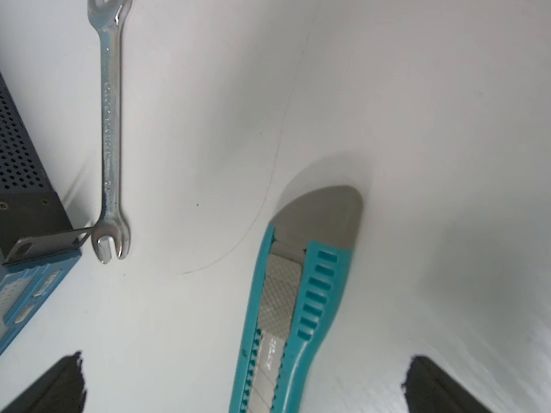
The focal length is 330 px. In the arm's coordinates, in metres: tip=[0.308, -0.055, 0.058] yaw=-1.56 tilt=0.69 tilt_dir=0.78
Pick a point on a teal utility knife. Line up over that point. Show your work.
Teal utility knife: pixel (304, 256)
Going straight down, the gripper lands at: (293, 327)
Error right in the picture ≈ 0.005 m
Error up in the picture ≈ 0.026 m
Picture right, in the arm's axes = (cos(yaw), sin(yaw)) = (cos(-1.56), sin(-1.56)) = (0.011, -1.000)
Picture up, in the arm's axes = (-sin(yaw), cos(yaw)) = (1.000, 0.011)
Move = error right × picture right + error up × picture up = 0.005 × (0.011, -1.000) + 0.026 × (1.000, 0.011) = (0.026, -0.005) m
Target = tip + move = (0.308, -0.055) + (0.026, -0.005) = (0.334, -0.060) m
Length of the move = √(0.026² + (-0.005)²) = 0.026 m
Lined up before moving (within 0.02 m)? 0.026 ≥ 0.02, so no
